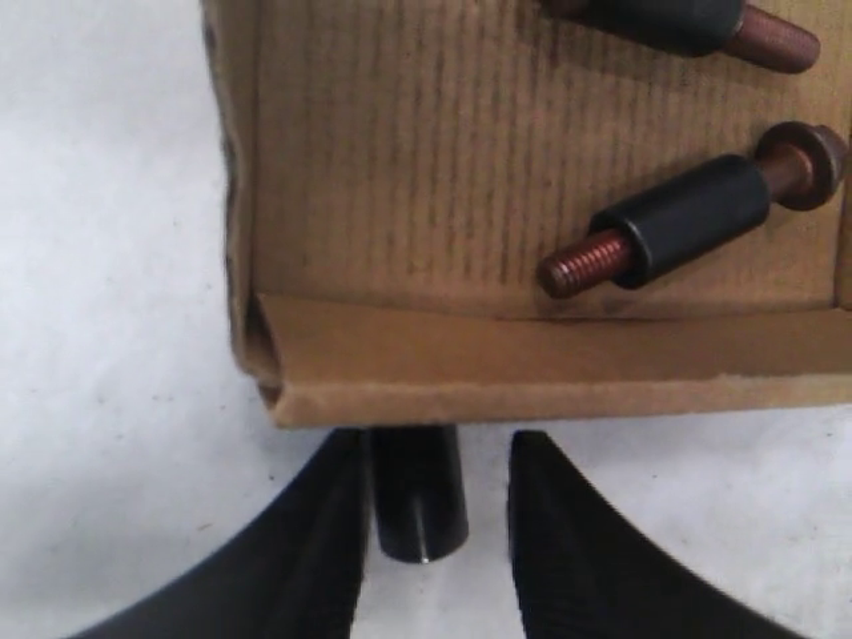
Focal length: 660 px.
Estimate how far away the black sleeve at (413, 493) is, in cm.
12.6
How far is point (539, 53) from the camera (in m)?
0.134
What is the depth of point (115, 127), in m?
0.109
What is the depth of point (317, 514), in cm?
8.6
